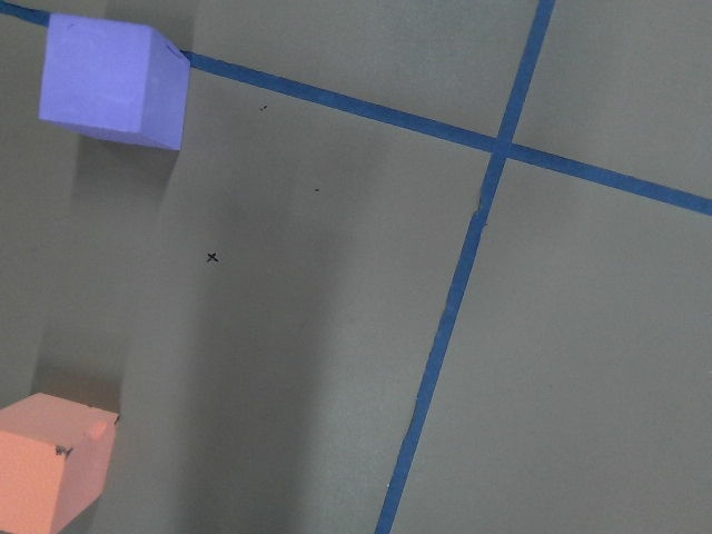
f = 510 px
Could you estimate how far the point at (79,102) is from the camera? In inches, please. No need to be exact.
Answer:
11 in
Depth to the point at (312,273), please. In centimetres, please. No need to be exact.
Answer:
35 cm
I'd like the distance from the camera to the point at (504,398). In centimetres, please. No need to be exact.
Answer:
35 cm
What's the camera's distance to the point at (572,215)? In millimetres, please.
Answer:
341 mm
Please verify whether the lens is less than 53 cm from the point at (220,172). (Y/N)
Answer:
Y
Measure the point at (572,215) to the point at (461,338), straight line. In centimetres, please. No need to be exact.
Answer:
11 cm
